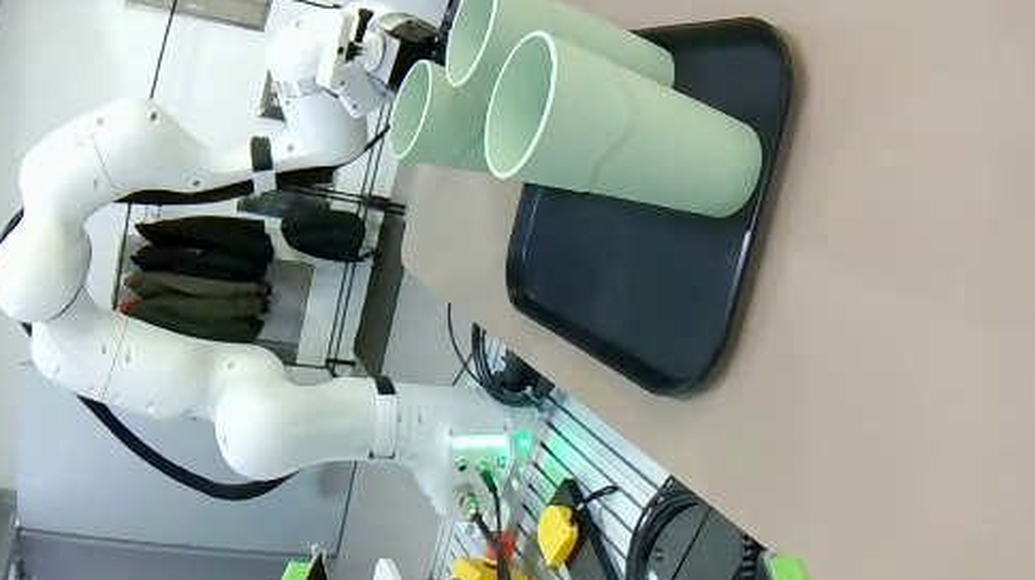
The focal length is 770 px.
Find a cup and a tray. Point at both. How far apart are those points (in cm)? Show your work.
Cup: pixel (579, 122), depth ≈ 39.7 cm
Tray: pixel (632, 282), depth ≈ 58.1 cm
Offset across the image ≈ 8.6 cm
Depth offset = 58.1 - 39.7 = 18.4 cm
Total distance = √(offset across the image² + depth offset²) = √(8.6² + 18.4²) = 20.3 cm
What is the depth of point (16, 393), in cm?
399.4
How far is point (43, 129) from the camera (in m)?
3.600
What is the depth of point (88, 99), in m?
3.640
